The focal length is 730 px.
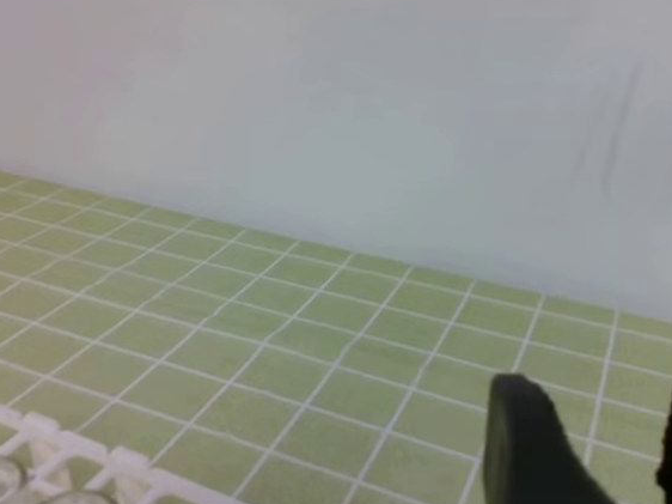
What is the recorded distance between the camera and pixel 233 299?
1.643 ft

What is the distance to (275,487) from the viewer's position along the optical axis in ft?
1.118

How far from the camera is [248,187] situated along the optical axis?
601 mm

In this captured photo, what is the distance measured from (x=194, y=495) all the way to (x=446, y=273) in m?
0.316

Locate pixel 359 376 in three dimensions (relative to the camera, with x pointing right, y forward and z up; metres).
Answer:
(0.014, 0.424, -0.073)

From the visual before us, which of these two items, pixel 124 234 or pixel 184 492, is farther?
pixel 124 234

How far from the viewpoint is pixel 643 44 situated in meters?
0.442

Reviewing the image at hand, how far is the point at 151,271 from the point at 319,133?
0.533 feet

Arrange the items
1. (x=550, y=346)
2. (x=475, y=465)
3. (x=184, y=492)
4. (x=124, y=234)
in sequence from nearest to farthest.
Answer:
(x=184, y=492) → (x=475, y=465) → (x=550, y=346) → (x=124, y=234)

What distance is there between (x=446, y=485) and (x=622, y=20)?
29.0 centimetres

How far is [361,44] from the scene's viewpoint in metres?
0.512

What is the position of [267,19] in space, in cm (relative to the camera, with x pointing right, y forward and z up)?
(-5.0, 53.3, 16.7)

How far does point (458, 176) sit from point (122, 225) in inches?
11.01

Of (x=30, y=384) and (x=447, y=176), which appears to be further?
(x=447, y=176)

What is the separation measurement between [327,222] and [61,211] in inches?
9.18

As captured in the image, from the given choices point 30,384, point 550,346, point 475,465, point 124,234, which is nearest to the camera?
point 475,465

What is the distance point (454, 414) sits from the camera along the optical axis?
0.394 m

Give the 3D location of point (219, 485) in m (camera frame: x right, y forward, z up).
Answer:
(-0.055, 0.341, -0.111)

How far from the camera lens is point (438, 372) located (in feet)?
1.409

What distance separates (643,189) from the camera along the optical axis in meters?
0.475

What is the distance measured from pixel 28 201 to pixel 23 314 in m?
0.201

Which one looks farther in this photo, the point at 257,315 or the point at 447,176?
the point at 447,176

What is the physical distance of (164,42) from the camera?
577 mm
